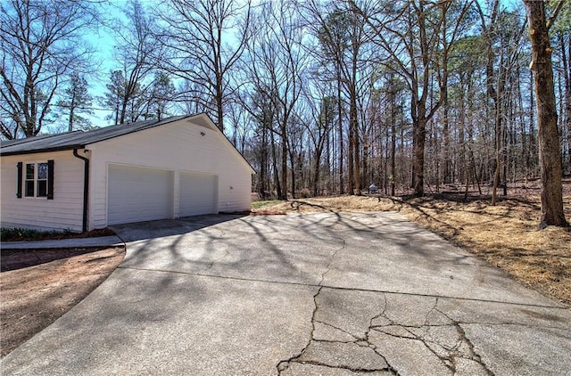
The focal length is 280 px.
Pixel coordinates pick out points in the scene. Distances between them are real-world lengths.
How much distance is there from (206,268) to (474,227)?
22.8ft

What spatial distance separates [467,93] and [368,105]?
769 centimetres

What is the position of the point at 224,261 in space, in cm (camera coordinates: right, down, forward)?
(-110, 133, 498)

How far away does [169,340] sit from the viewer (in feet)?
8.02

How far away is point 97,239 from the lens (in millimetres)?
7094

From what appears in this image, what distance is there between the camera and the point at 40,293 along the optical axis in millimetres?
3594

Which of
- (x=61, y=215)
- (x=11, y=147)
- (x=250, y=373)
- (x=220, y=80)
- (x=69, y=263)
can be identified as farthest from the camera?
(x=220, y=80)

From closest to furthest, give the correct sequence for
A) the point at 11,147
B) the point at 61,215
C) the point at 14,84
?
the point at 61,215, the point at 11,147, the point at 14,84

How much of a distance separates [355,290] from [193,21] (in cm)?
2128

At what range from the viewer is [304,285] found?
380 cm

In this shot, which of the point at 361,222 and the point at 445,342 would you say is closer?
the point at 445,342

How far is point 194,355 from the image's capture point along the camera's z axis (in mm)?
2244

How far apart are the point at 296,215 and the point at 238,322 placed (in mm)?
9512

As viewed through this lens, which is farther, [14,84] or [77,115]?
[77,115]

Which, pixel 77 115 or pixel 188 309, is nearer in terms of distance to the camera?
pixel 188 309

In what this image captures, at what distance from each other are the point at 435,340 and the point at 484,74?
40.5ft

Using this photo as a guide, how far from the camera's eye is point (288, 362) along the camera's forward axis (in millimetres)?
2135

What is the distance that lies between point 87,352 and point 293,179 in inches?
927

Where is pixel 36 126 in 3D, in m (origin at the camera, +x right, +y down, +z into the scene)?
(-17.94, -4.40, 19.91)

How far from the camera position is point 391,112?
20.0 meters

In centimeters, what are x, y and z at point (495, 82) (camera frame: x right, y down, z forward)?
(716, -360, 943)

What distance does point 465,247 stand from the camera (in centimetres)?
591

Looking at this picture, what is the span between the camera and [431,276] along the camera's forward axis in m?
4.20
